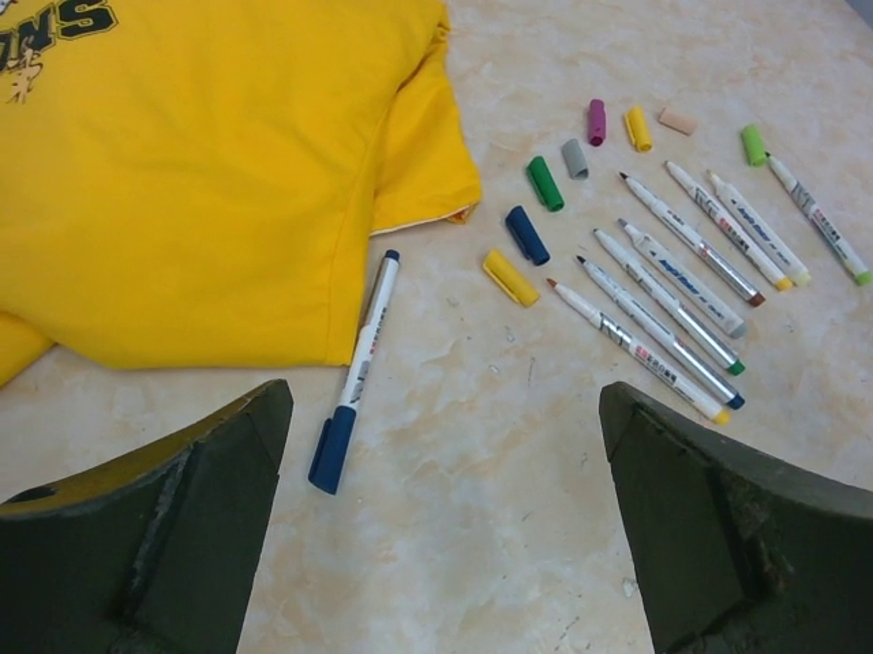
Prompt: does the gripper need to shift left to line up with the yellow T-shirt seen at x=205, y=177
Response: yes

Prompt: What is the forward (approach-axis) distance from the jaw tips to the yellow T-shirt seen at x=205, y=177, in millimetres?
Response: Still 141 millimetres.

